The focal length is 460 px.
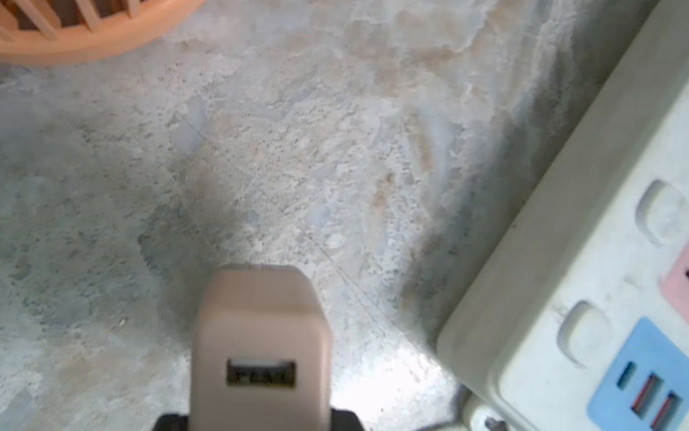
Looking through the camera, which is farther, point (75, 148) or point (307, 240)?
point (307, 240)

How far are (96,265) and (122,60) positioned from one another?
2.14 inches

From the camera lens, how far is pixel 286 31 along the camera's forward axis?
132 millimetres

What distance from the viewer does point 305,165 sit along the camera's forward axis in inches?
5.52

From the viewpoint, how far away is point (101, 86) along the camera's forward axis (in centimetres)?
11.3

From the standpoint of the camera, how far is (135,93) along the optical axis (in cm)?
11.7

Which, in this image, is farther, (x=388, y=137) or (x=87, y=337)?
(x=388, y=137)

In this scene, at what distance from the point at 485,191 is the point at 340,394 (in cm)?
7.9

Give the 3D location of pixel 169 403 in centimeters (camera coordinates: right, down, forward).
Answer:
(-5.3, 5.2, 13.4)

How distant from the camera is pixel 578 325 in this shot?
146 mm

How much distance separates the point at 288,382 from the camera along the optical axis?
0.266ft

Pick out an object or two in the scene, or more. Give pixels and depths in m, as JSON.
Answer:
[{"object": "pink USB adapter", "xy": [260, 345], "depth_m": 0.079}, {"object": "power strip", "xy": [550, 254], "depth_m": 0.149}]

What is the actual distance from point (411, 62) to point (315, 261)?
6.7 cm

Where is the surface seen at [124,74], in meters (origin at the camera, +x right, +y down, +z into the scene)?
(-0.061, -0.036, 0.115)

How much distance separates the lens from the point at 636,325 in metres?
0.156

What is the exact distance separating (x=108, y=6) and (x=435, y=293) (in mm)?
130

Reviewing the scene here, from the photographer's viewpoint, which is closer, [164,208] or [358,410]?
[164,208]

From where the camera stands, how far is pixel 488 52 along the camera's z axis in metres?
0.159
